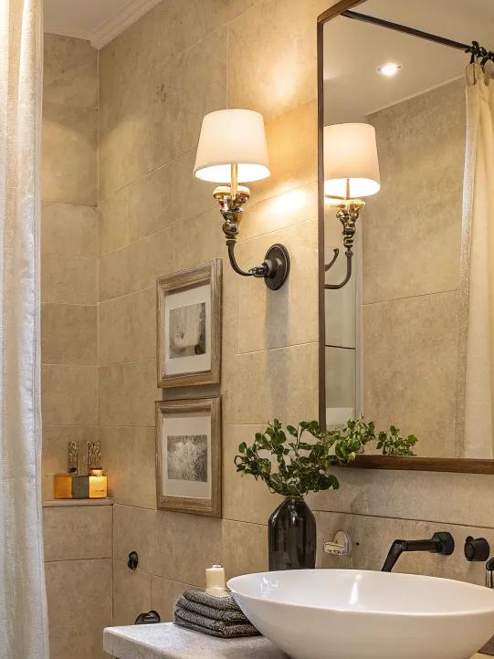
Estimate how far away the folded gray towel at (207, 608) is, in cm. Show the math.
Edges: (177, 600), (246, 617)
Real size ≈ 14.6 cm
Apparent size = √((246 − 177)² + (617 − 600)²) = 71 px
Focal length ≈ 950 px
Distance from the camera = focal length × real size ÷ apparent size = 950 × 14.6 ÷ 71 = 195.4 cm
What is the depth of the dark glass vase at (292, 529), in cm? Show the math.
Edges: (292, 497), (292, 569)
Real size ≈ 16.2 cm
Apparent size = 569 − 497 = 72 px
Distance from the camera = focal length × real size ÷ apparent size = 950 × 16.2 ÷ 72 = 213.8 cm
